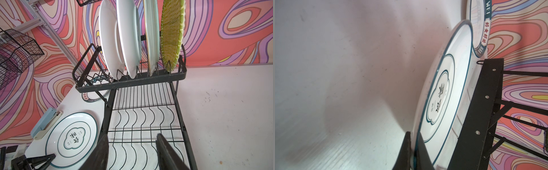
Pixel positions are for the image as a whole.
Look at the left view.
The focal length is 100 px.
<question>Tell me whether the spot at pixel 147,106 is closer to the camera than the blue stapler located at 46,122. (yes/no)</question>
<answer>Yes.</answer>
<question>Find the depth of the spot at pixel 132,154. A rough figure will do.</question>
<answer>32 centimetres.</answer>
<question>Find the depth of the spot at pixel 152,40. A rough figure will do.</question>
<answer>16 centimetres.</answer>
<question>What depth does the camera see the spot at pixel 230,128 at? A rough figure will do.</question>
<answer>31 centimetres.</answer>
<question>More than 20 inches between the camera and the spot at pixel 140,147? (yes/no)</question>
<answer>No.</answer>
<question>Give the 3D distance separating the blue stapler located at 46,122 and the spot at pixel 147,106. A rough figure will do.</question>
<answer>53 centimetres.</answer>
